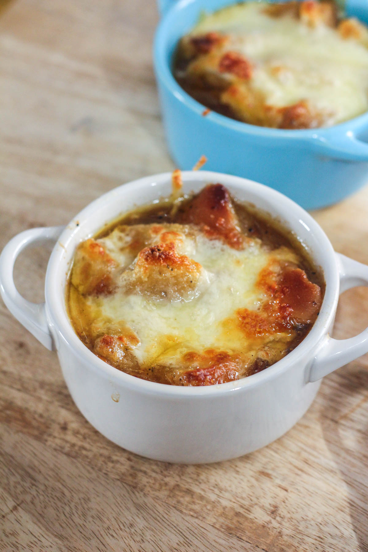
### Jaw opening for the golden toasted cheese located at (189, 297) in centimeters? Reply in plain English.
My estimate is 9.5 cm.

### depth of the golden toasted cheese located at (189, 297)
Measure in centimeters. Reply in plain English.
The golden toasted cheese located at (189, 297) sits about 32.6 cm away.

